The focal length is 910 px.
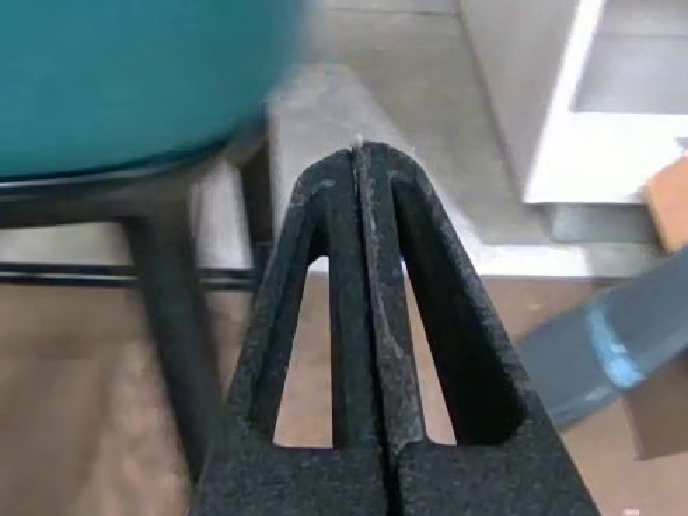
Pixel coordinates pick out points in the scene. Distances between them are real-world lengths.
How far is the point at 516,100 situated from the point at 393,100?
0.956 feet

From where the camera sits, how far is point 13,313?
38.54 inches

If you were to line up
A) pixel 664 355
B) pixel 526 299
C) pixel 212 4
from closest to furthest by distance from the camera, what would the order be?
pixel 212 4 → pixel 664 355 → pixel 526 299

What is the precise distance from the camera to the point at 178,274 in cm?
40.7

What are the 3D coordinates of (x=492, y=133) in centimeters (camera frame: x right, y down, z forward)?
(20.7, -17.7, 128.4)

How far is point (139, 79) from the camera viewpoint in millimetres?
274

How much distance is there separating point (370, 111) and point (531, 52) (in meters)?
0.342

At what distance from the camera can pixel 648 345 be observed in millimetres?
851

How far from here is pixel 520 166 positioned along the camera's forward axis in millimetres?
1050

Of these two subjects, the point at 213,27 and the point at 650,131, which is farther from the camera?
the point at 650,131

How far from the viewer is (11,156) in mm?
283

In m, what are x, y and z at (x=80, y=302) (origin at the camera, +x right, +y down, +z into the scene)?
(-0.295, 0.049, 0.996)

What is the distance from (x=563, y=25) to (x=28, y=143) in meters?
0.727

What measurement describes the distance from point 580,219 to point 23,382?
68.0cm

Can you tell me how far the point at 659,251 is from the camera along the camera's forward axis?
3.703 ft

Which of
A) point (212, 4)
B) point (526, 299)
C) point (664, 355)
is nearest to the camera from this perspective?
point (212, 4)

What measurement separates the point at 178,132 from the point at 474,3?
40.95 inches

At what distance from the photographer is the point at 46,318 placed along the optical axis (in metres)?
0.977

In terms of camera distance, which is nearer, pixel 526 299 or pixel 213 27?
pixel 213 27

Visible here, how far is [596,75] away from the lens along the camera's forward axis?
1.214 metres

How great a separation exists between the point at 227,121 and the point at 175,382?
0.174m

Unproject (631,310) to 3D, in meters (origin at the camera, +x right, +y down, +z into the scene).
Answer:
(0.273, 0.049, 0.886)

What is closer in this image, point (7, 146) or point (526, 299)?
point (7, 146)
